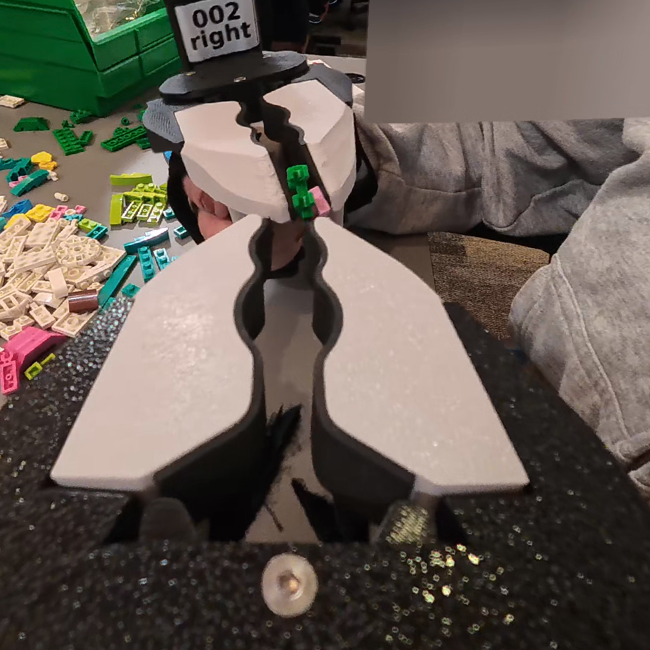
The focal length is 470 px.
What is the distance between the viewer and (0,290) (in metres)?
0.27

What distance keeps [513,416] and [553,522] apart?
0.63 inches

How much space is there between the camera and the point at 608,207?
231mm

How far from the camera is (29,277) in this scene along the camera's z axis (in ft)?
0.92

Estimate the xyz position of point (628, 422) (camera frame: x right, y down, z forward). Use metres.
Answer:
(0.097, 0.029, 0.171)

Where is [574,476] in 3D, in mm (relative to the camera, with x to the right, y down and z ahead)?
(33, 19, 72)

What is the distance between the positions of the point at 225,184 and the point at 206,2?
0.415 ft

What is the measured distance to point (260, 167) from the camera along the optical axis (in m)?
0.14

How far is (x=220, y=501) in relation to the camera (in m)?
0.08

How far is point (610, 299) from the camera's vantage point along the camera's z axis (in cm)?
19.6

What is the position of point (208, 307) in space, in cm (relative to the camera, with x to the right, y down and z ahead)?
(-2.4, -0.4, 9.2)

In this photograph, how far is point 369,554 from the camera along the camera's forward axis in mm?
57

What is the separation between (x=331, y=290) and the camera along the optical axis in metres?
0.10

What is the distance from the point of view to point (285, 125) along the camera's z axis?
156mm

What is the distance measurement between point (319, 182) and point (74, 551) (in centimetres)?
10.9
